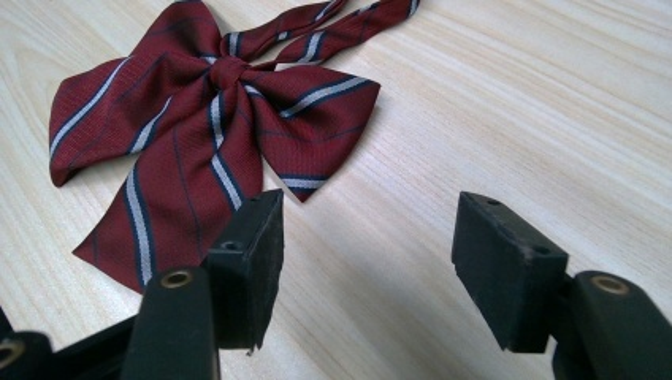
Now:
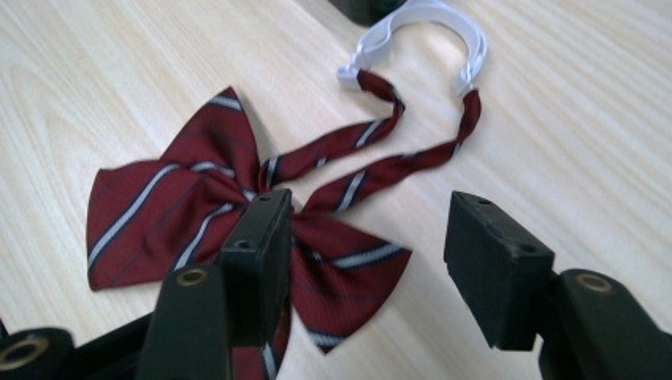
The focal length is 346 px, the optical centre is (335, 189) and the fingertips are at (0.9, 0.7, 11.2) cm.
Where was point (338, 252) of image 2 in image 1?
[304, 89]
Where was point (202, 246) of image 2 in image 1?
[165, 116]
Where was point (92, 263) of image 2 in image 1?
[53, 154]
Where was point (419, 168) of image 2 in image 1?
[380, 29]
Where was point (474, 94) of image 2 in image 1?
out of view
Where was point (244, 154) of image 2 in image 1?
[205, 26]
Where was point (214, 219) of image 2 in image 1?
[178, 94]
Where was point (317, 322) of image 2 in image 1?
[289, 166]
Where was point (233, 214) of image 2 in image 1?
[197, 84]
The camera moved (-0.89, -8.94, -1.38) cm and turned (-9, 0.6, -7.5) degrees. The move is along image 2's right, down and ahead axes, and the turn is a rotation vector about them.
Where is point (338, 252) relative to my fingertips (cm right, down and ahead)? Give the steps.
In image 1: (304, 89)
Lens distortion: small
Corrected for the turn = (304, 89) rotated by (9, -0.6, 7.5) degrees = (316, 23)
Disparity in y = 23 - 252 = -229 px
Pixels from centre = 23 - 189 = -166 px
Depth = (focal length * move down - pixels from centre * move ahead) / disparity = (346 * (-8.94) - (-166) * (-1.38)) / (-229) = (-3093.24 - 229.08) / (-229) = -3322.32 / (-229) = 14.5 cm
Right of the camera = (x - centre x) * depth / focal length = (338 - 335) * 14.5 / 346 = 0.1 cm
Down from the camera = (y - centre y) * depth / focal length = (252 - 189) * 14.5 / 346 = 2.6 cm
Offset = (right, down, depth) - fingertips = (0.1, 2.6, 14.5) - (0.9, 0.7, 11.2) = (-0.8, 1.9, 3.3) cm
Would the fingertips close on that exact spot? no
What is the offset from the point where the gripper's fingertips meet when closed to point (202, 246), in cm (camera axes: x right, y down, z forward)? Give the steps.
In image 1: (165, 116)
Lens distortion: small
Corrected for the turn = (165, 116) rotated by (9, -0.6, 7.5) degrees = (167, 33)
Disparity in y = 33 - 246 = -213 px
Pixels from centre = 33 - 189 = -156 px
Depth = (focal length * move down - pixels from centre * move ahead) / disparity = (346 * (-8.94) - (-156) * (-1.38)) / (-213) = (-3093.24 - 215.28) / (-213) = -3308.52 / (-213) = 15.5 cm
Right of the camera = (x - centre x) * depth / focal length = (202 - 335) * 15.5 / 346 = -6.0 cm
Down from the camera = (y - centre y) * depth / focal length = (246 - 189) * 15.5 / 346 = 2.6 cm
Offset = (right, down, depth) - fingertips = (-6.0, 2.6, 15.5) - (0.9, 0.7, 11.2) = (-6.9, 1.9, 4.3) cm
Would the fingertips close on that exact spot? no
